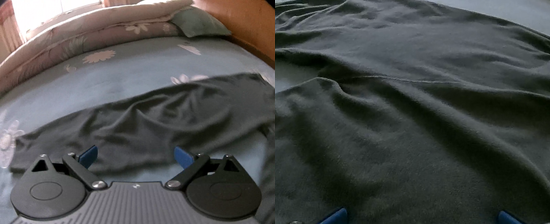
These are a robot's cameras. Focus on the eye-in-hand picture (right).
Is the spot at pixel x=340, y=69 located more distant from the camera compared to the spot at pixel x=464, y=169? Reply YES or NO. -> YES.
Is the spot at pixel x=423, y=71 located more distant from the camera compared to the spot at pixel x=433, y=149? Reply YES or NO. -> YES.
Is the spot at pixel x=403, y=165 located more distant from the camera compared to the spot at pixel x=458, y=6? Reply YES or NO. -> NO.
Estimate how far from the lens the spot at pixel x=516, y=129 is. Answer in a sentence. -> Its depth is about 17.5 centimetres.
